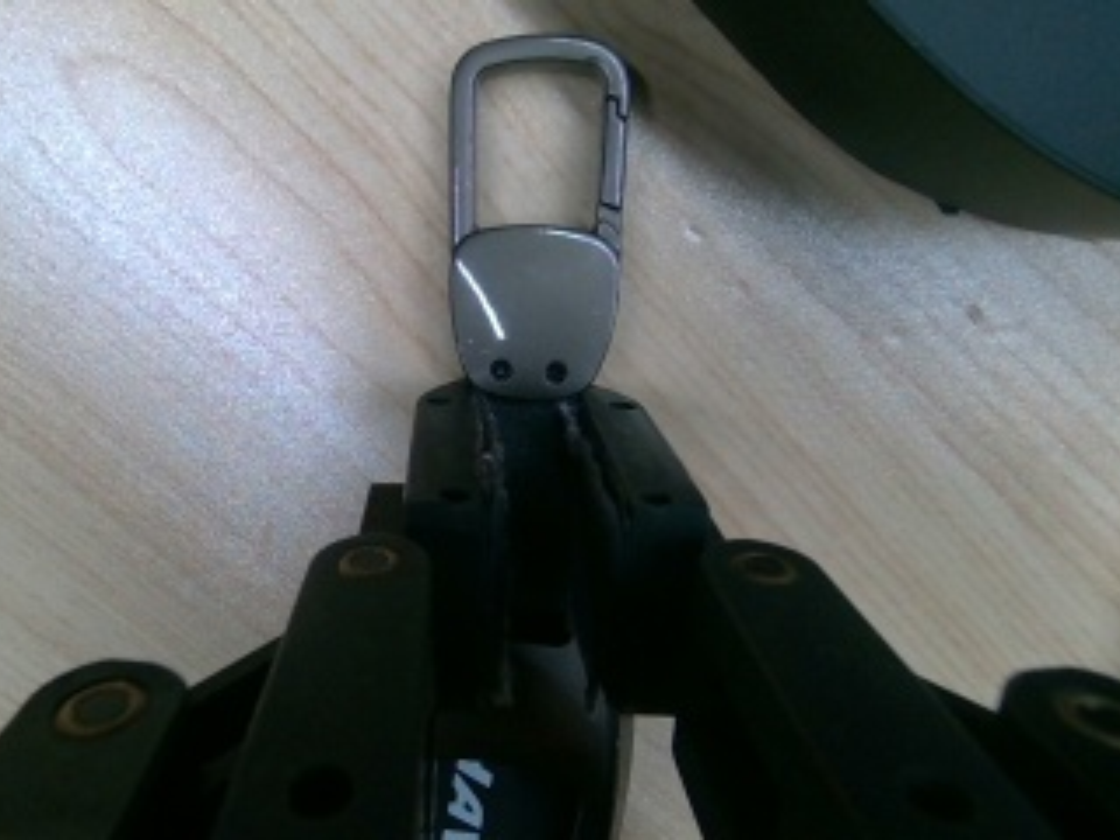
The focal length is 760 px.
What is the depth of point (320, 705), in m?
0.06
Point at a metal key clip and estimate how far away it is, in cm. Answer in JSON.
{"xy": [537, 271], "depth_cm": 7.9}
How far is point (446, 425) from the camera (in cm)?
8.1
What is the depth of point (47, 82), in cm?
9.4
